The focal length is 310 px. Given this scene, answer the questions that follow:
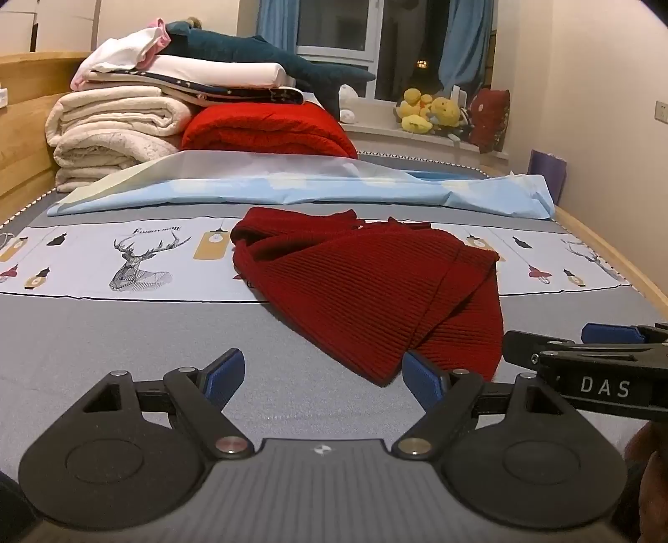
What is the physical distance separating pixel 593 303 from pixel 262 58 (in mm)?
1280

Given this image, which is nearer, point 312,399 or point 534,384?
point 534,384

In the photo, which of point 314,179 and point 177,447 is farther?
point 314,179

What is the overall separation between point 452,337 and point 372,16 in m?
2.427

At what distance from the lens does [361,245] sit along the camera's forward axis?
45.7cm

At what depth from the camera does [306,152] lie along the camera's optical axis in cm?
92.9

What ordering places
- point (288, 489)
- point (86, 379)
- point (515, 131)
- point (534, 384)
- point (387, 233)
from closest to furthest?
point (288, 489) < point (534, 384) < point (86, 379) < point (387, 233) < point (515, 131)

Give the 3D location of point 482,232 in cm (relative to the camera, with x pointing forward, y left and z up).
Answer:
(76.9, -42.6, 13.1)

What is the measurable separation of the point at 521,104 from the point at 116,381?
1941 millimetres

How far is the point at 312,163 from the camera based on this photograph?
3.094 feet

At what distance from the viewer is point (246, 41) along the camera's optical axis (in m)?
0.900

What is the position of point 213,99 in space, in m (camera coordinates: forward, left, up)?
(0.887, 0.384, 0.619)

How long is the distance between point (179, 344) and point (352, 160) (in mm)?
821

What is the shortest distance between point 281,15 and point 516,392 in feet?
7.320

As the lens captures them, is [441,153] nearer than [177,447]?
No

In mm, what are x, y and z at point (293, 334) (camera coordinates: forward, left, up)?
(413, 44, -73)

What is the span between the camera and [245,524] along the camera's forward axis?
3.8 centimetres

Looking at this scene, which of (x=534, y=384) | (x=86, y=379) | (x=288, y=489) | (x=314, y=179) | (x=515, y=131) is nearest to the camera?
(x=288, y=489)

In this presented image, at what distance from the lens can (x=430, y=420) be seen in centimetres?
6.8

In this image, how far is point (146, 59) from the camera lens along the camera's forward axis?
76.7 centimetres

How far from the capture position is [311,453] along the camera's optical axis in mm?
57

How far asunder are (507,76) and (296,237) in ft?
5.587

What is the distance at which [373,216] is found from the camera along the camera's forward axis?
781 mm
